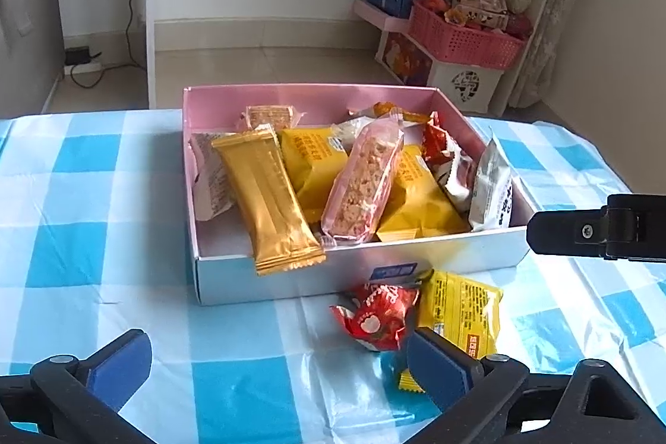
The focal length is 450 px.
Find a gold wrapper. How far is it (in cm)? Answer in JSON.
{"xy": [281, 238], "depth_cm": 24.8}
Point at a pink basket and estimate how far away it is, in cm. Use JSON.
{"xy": [450, 43], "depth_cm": 97.3}
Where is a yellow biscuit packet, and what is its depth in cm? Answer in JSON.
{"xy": [315, 156], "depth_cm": 30.9}
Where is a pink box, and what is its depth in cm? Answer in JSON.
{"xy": [226, 276], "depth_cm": 25.4}
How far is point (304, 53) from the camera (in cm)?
128.5
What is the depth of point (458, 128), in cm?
39.0
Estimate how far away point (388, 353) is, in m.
0.26
